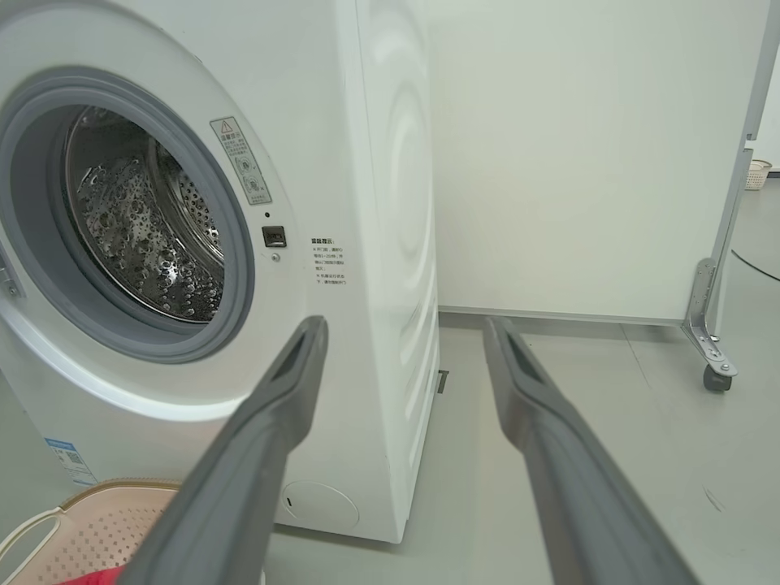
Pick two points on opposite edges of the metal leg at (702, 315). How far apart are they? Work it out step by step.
Real size: about 25.0 cm
Edges: (695, 274), (717, 391)
Apparent size = sqrt((717 - 695)^2 + (391 - 274)^2) = 119 px
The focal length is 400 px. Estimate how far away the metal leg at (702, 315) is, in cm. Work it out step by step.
Distance from the camera = focal length * real size / apparent size = 400 * 25.0 / 119 = 84.0 cm
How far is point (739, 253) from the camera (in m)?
1.411
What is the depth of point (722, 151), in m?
0.713
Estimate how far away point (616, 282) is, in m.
0.897
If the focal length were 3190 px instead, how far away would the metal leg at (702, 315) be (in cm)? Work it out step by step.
Distance from the camera = focal length * real size / apparent size = 3190 * 25.0 / 119 = 670.2 cm
